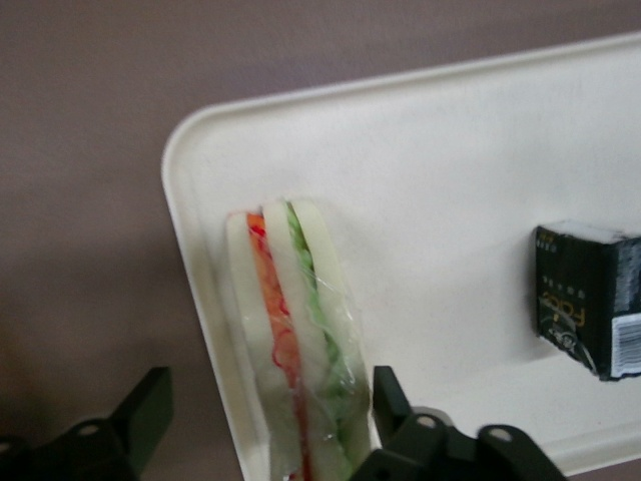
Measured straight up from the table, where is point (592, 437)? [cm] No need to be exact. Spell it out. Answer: zero centimetres
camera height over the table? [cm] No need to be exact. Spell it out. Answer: twenty-two centimetres
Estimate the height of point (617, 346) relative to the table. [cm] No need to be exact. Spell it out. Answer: six centimetres
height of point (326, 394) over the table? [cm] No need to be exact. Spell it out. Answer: eight centimetres
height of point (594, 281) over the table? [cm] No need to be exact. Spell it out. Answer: five centimetres
